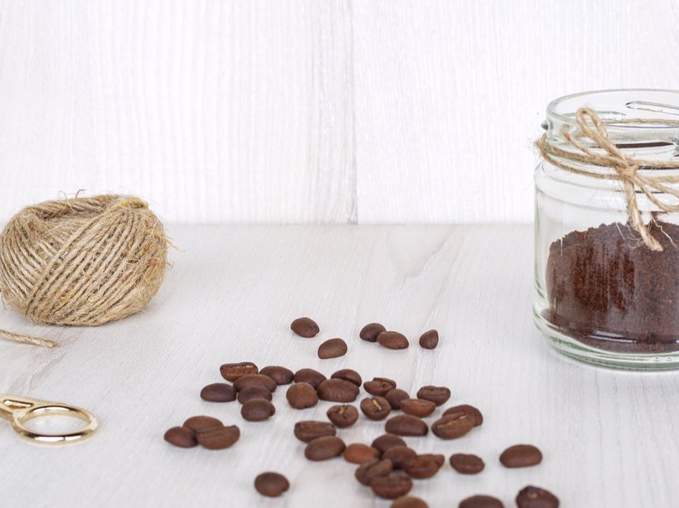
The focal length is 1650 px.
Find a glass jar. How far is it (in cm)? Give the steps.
Location: (645, 228)
Edges: (641, 369), (650, 90)
Span in pixels = sqrt((650 - 641)^2 + (369 - 90)^2) = 279 px
Real span: about 8.5 cm
Distance = focal length * real span / span in pixels = 1650 * 8.5 / 279 = 50.3 cm
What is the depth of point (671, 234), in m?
0.50
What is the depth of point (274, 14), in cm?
65.8
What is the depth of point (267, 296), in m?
0.58
